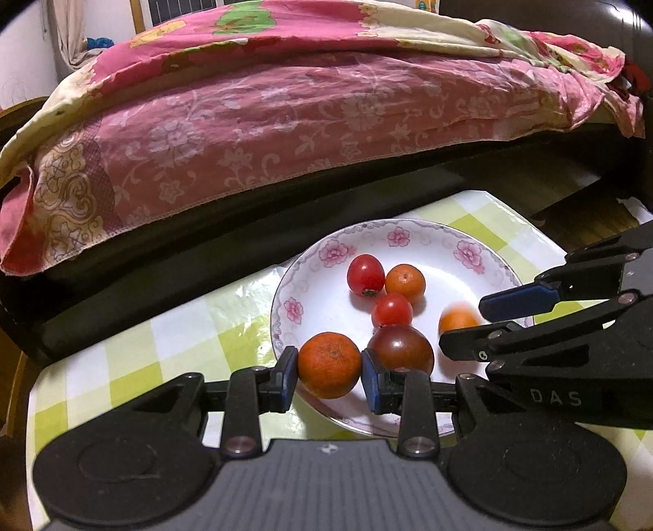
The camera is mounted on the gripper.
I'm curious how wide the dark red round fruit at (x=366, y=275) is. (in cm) 2.8 centimeters.
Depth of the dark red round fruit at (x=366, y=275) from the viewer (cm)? 22.3 centimeters.
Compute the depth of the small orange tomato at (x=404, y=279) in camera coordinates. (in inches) 8.5 inches.
